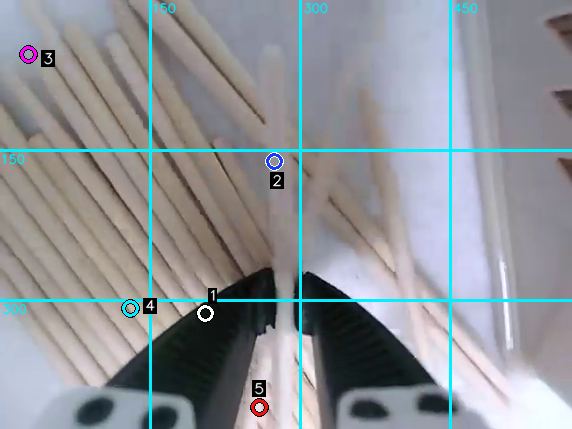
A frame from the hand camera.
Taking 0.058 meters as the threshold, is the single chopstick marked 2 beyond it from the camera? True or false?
True
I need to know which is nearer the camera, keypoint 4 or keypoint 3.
Keypoint 3
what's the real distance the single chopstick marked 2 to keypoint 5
About 0.086 meters
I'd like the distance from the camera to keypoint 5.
About 0.141 meters
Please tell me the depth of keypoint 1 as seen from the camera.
About 0.106 meters
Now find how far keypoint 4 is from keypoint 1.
About 0.038 meters
